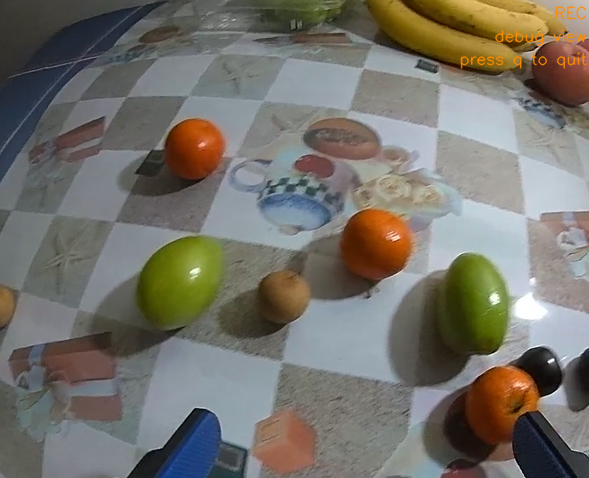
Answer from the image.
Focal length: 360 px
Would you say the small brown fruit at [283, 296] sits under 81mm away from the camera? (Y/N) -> N
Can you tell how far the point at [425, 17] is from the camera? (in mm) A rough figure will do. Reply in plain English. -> 284mm.
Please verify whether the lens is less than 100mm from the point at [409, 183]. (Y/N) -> N
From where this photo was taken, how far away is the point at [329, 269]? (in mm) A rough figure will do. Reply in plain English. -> I'd estimate 191mm.
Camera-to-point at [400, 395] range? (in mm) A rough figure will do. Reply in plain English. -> About 154mm.
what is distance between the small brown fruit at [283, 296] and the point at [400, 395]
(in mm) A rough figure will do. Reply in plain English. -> Around 73mm.
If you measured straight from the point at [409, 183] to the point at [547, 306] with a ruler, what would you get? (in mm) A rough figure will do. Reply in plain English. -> Straight line: 115mm.
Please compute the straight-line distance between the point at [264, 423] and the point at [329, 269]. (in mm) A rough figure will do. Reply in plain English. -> Around 86mm.
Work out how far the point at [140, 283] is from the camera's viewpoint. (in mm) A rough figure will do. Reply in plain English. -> Looks like 158mm.
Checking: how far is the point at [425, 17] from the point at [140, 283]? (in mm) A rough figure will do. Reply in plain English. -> About 326mm, straight-line.
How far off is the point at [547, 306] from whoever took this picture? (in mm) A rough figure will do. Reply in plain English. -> The point at [547, 306] sits about 171mm away.
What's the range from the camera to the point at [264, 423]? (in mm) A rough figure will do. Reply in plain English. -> Depth: 151mm.
